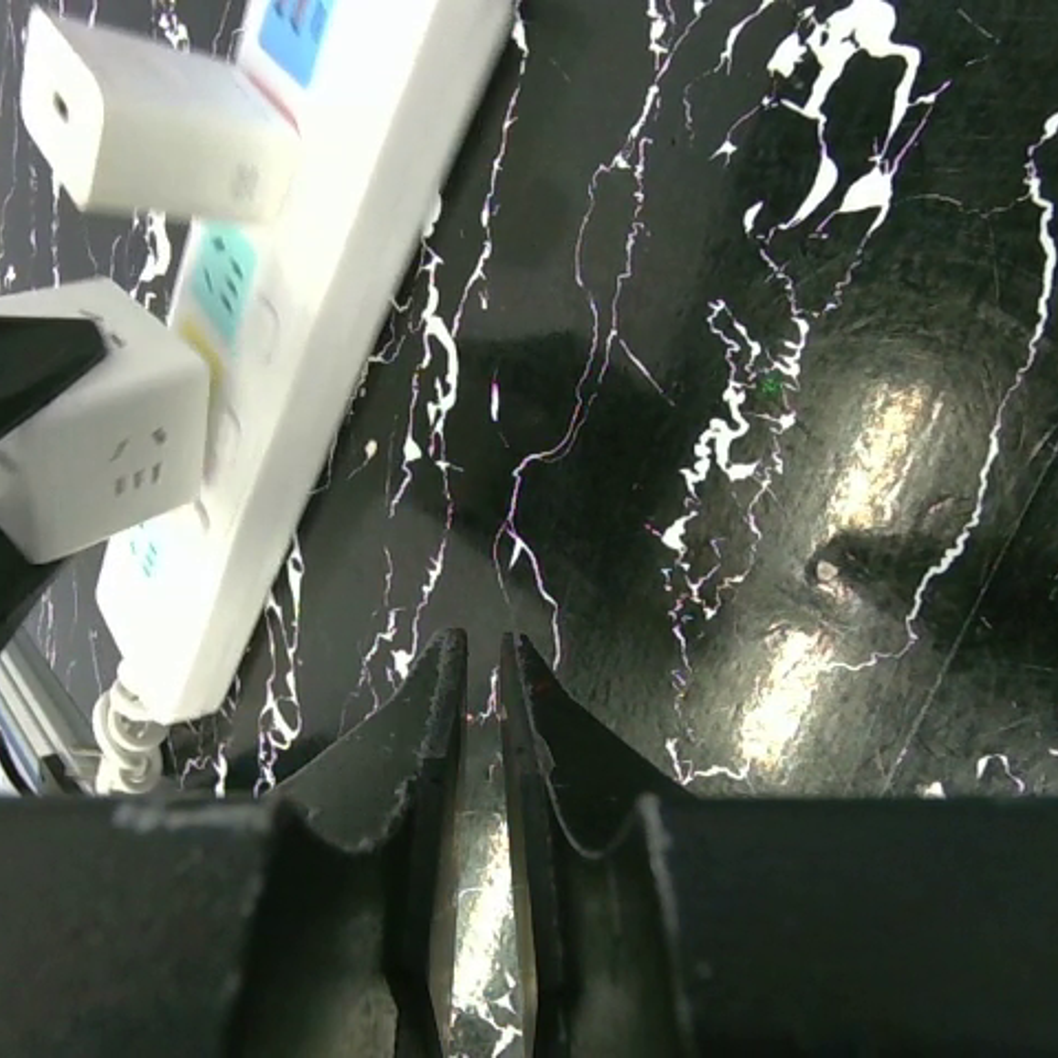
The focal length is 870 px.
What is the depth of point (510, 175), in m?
0.226
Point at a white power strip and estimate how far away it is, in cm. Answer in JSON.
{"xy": [285, 303], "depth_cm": 25.4}
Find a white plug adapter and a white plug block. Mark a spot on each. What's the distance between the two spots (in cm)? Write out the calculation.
White plug adapter: pixel (137, 122), depth ≈ 20.7 cm
White plug block: pixel (109, 457), depth ≈ 25.5 cm
Difference in the image plane ≈ 8.1 cm
Depth difference = 25.5 - 20.7 = 4.8 cm
Straight-line distance = √(difference in the image plane² + depth difference²) = √(8.1² + 4.8²) = 9.4 cm
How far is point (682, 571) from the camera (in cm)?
20.3
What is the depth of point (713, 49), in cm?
18.2
